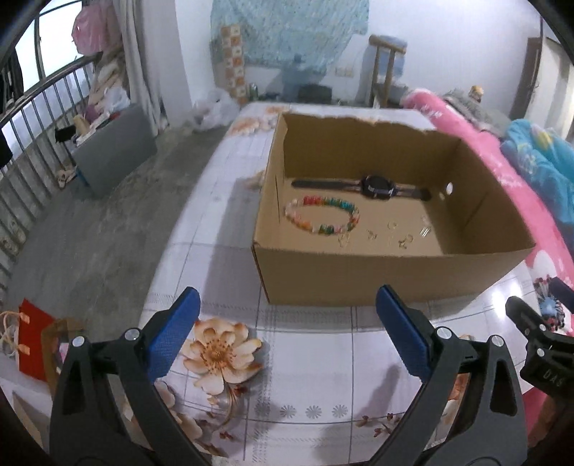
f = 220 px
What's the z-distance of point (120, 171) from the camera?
107.3 cm
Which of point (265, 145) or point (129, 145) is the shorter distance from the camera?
point (265, 145)
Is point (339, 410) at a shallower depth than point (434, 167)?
yes
